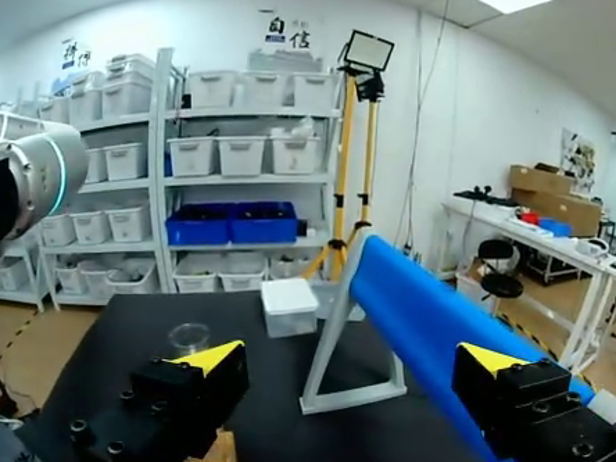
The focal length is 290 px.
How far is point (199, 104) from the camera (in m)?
1.43
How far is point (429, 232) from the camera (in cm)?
283.4
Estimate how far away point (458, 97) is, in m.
2.50
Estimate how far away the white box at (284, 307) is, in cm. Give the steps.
Actual size ≈ 10.5 cm
Edge pixels: (263, 311), (317, 302)
Size in the image = √((317 - 263)² + (311 - 302)²) = 55 px
Depth = focal length × actual size / size in the image = 290 × 10.5 / 55 = 55.4 cm
